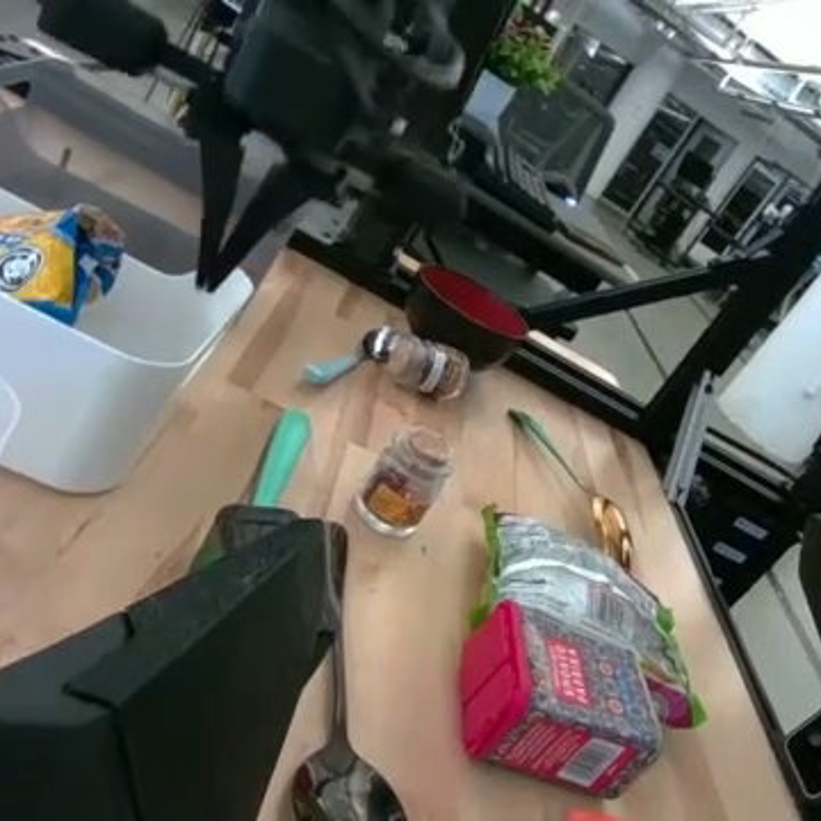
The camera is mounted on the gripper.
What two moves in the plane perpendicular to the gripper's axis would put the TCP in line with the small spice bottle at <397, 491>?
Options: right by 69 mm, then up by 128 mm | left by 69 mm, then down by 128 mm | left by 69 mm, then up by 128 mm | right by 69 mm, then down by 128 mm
left by 69 mm, then down by 128 mm

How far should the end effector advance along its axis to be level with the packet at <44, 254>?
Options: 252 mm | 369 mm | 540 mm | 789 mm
252 mm

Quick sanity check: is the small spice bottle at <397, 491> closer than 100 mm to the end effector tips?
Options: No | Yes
No

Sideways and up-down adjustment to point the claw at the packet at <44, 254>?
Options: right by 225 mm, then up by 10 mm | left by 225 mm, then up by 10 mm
left by 225 mm, then up by 10 mm

